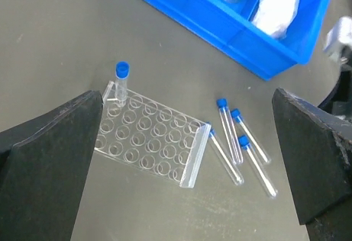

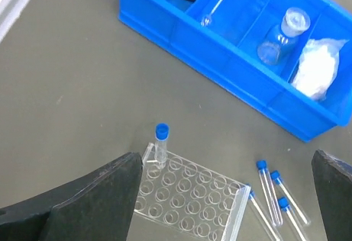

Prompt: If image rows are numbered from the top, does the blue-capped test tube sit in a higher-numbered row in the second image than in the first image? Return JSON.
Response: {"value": "yes"}

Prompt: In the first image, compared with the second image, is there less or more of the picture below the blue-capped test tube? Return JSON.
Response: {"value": "more"}

